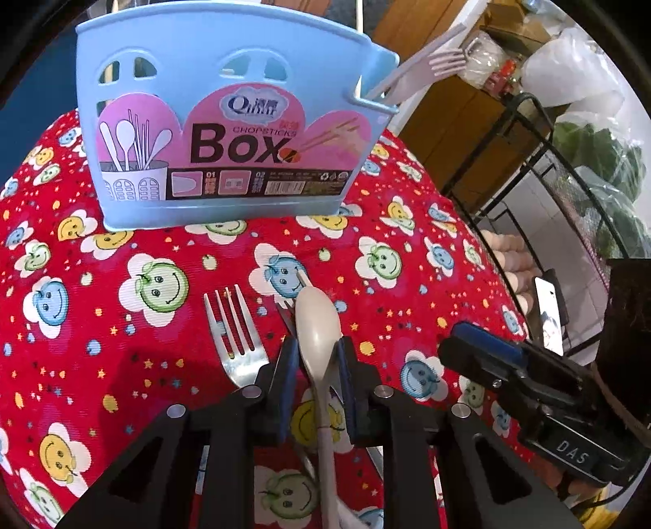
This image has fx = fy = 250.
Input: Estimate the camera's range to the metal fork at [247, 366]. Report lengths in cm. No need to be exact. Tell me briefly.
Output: The metal fork at [247, 366] sits about 12 cm away.
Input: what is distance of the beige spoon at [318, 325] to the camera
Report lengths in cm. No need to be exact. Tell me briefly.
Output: 13 cm or so.
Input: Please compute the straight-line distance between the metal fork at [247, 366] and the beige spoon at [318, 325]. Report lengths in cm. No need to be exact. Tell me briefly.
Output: approx 4 cm
